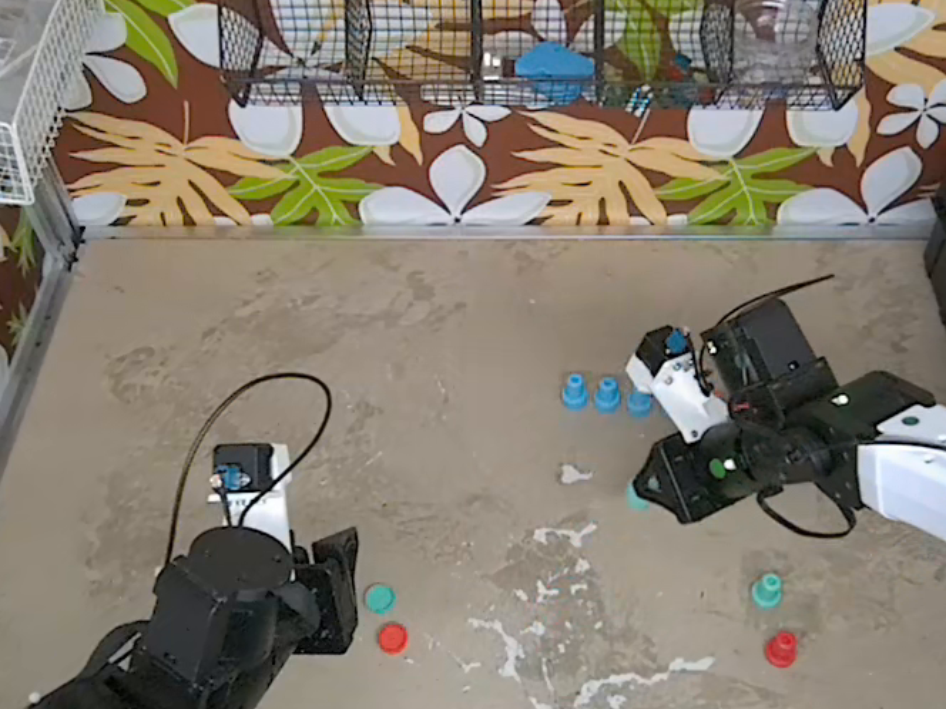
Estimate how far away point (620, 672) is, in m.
0.905
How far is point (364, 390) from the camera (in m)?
1.097
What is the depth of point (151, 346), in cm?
112.9
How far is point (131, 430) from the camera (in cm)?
106.7
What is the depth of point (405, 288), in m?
1.184
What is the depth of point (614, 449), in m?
1.057
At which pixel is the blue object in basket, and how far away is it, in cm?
(556, 69), 96.5 cm
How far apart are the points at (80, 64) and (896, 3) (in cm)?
83.4
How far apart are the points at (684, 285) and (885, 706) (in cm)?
49.6
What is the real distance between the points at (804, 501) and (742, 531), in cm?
7.2
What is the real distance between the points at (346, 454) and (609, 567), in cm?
28.3
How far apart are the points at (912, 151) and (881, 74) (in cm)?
12.7
